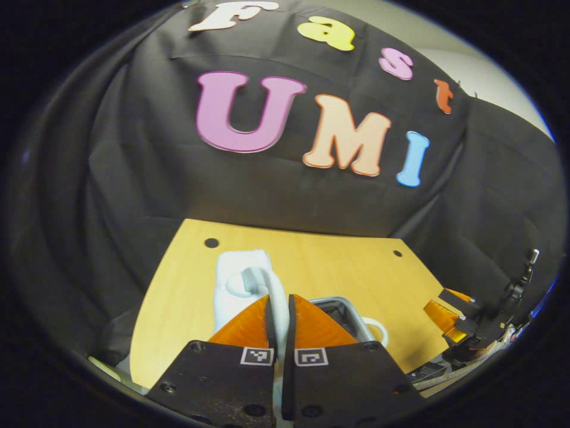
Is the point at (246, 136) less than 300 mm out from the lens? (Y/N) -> N.
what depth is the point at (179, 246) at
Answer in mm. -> About 562 mm.
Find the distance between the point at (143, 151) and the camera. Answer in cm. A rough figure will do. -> About 48 cm.
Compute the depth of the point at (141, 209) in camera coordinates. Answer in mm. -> About 596 mm.
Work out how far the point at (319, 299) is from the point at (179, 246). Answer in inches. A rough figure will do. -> About 19 in.
